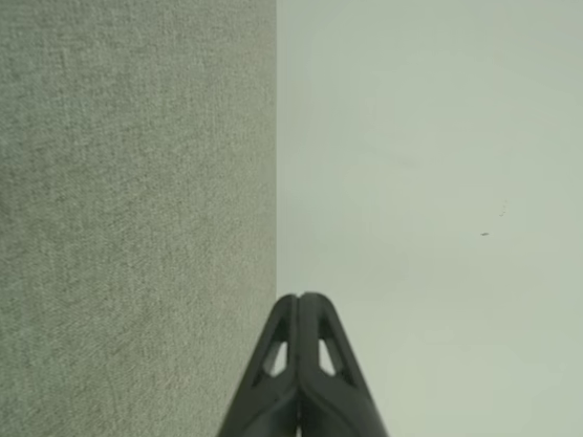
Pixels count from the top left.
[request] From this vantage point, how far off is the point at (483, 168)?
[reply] 16.1 in.
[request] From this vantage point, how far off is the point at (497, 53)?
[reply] 15.6 in.
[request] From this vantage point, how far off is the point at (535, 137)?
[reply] 15.6 in.
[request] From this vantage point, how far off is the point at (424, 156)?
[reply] 16.4 in.
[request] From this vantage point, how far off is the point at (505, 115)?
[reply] 15.7 in.
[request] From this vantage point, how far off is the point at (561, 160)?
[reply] 15.6 in.
